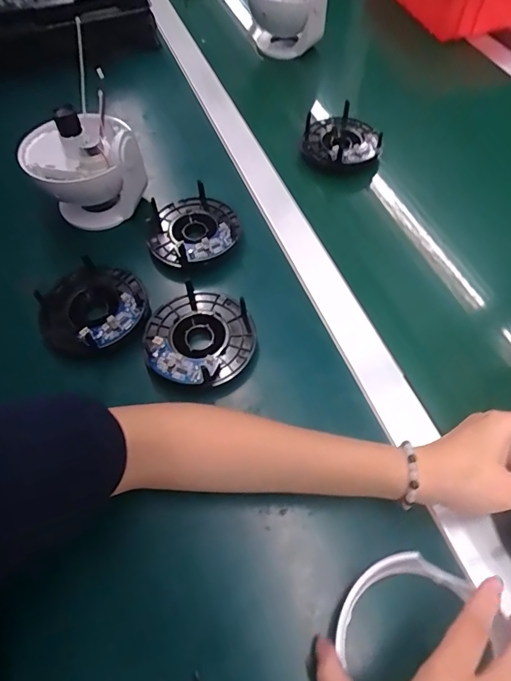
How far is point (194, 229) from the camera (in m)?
0.467
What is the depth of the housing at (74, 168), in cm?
49.0
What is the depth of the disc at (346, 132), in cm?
56.1
